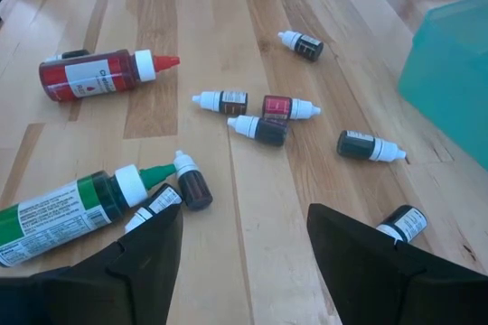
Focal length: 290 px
1. If a pan meant to centre the green-labelled bottle @ (29,228) went the wrong way, which edge of the view would the green-labelled bottle @ (29,228) drift toward, right or left?
left
2. Which of the image's two halves, right or left, should you print if you want the green-labelled bottle @ (29,228) out of the print?
right
